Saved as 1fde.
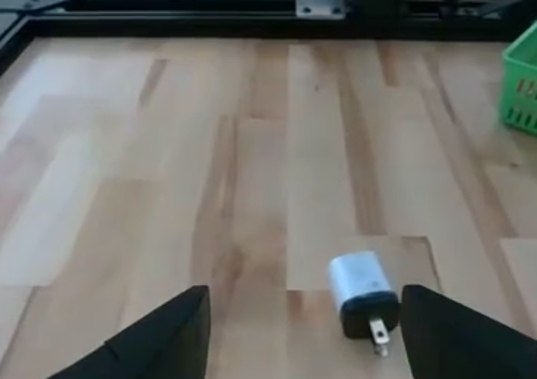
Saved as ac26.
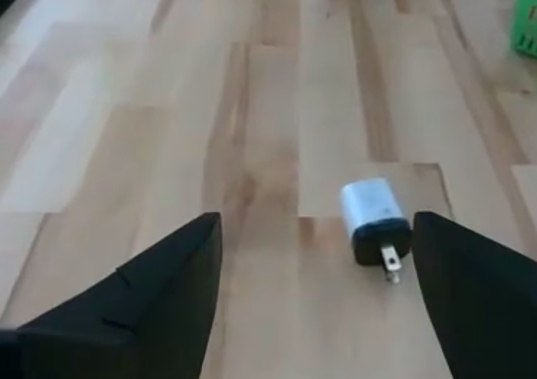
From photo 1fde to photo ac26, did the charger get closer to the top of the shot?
Yes

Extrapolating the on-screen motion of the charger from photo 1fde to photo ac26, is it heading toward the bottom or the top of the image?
The top

